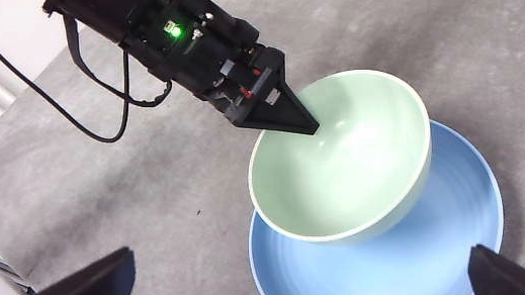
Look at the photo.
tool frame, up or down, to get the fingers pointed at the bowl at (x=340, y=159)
down
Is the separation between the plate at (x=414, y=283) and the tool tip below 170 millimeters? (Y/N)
N.
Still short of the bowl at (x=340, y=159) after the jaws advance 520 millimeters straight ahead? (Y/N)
N.
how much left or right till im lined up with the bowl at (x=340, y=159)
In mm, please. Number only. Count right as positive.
32
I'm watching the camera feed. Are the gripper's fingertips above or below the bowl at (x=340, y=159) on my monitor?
Below.
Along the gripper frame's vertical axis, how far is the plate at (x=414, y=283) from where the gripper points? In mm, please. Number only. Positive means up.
-136
